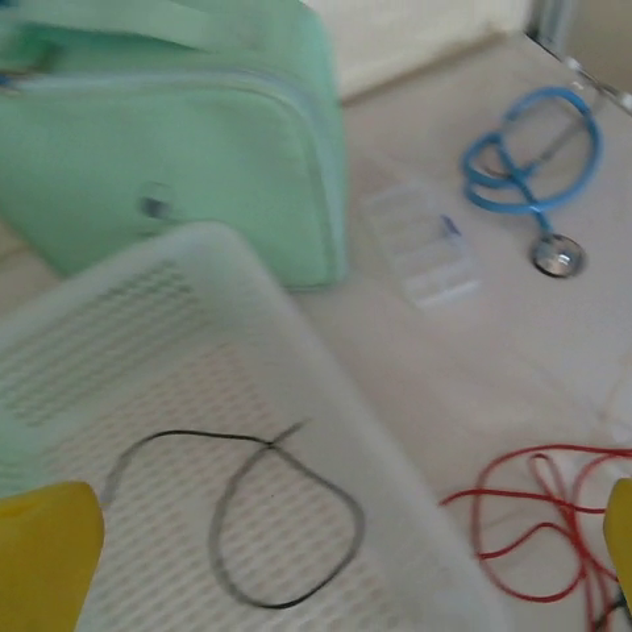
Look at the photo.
Still short of the white basket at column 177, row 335 after the jaws advance 200 millimeters straight ahead? (yes/no) Yes.
Is the blue stethoscope inside 600 millimeters of the manipulator's finger tips? (yes/no) Yes.
If you want to line up with the white basket, is it a left or a right move? Left.
